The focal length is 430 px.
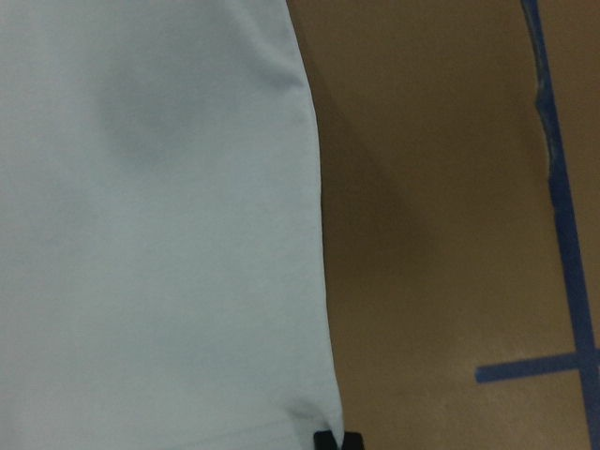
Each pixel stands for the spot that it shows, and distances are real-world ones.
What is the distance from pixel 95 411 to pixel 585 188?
12.05 inches

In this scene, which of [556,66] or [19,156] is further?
[19,156]

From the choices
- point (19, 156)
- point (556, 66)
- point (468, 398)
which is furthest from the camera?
point (19, 156)

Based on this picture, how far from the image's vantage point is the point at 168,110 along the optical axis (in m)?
0.248

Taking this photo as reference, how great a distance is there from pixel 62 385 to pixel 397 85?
0.880 feet

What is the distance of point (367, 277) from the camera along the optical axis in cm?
24.5

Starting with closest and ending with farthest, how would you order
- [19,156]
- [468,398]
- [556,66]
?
[556,66]
[468,398]
[19,156]

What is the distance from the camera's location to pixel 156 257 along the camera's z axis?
0.840 ft

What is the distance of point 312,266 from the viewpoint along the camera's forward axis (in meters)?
0.242

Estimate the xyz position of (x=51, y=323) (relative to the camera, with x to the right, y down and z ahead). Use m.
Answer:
(-0.156, 0.063, 0.270)

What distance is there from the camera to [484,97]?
226mm

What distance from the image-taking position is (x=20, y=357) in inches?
10.87

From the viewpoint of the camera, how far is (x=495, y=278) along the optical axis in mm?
235

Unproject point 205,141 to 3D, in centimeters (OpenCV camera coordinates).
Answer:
(-5.4, -4.7, 24.7)

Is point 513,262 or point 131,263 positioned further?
point 131,263

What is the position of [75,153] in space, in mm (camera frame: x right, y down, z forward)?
(-135, -42, 259)

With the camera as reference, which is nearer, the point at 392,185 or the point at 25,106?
the point at 392,185

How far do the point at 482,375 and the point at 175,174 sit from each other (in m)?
0.208

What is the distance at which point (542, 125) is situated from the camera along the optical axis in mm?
224

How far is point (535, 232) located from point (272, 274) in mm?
144

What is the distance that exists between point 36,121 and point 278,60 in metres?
0.152

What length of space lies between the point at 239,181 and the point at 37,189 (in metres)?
0.127

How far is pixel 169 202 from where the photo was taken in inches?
9.97
